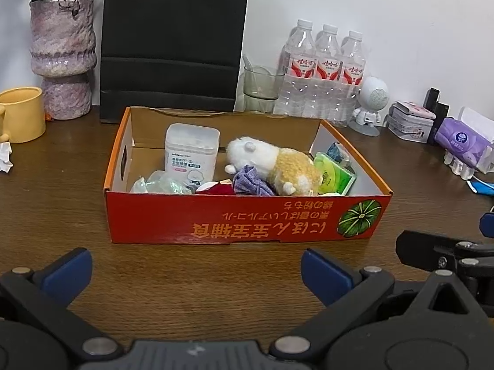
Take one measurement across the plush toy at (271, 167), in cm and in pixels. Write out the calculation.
Real size ≈ 12.6 cm
Edge pixels: (227, 155), (321, 182)
Apparent size = √((321 - 227)² + (182 - 155)²) = 98 px
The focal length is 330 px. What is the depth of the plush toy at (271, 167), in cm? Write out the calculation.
Distance from the camera = focal length × real size / apparent size = 330 × 12.6 / 98 = 42.4 cm
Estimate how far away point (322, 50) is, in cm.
64.2
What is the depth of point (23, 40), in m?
0.627
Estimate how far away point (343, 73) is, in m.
0.654
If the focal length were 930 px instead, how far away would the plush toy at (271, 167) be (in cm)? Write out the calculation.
Distance from the camera = focal length × real size / apparent size = 930 × 12.6 / 98 = 119.6 cm
